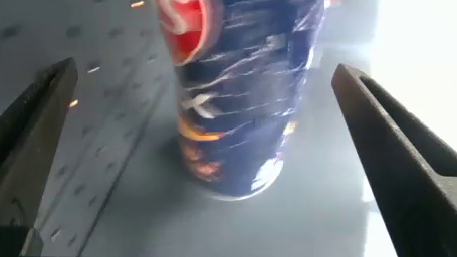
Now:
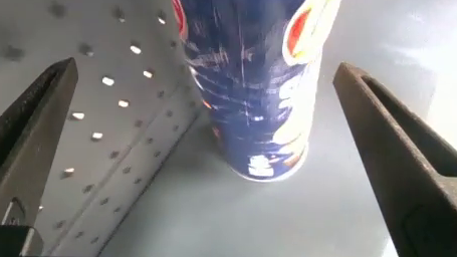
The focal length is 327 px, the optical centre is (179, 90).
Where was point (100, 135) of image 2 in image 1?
hidden
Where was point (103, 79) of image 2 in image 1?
hidden
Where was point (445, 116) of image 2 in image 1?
hidden
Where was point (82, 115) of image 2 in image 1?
out of view
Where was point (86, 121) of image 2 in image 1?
out of view
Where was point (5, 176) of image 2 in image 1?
on the gripper
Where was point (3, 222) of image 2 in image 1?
on the gripper
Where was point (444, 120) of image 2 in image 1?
hidden
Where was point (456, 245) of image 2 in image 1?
on the gripper
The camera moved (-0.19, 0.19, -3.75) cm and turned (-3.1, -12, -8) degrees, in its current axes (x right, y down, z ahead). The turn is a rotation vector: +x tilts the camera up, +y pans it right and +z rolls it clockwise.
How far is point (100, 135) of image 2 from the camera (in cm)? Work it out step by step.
Match in image 1: hidden, so can't triangulate
Depth by eye ~ 18.6 cm
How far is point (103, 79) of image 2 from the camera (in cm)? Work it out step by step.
Match in image 1: hidden, so can't triangulate
Depth by eye ~ 17.0 cm
